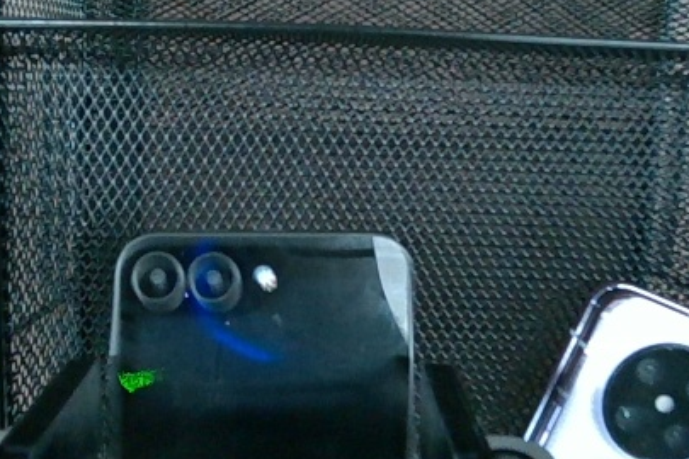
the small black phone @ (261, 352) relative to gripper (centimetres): 0.0 left, 1.4 up and 0.9 back
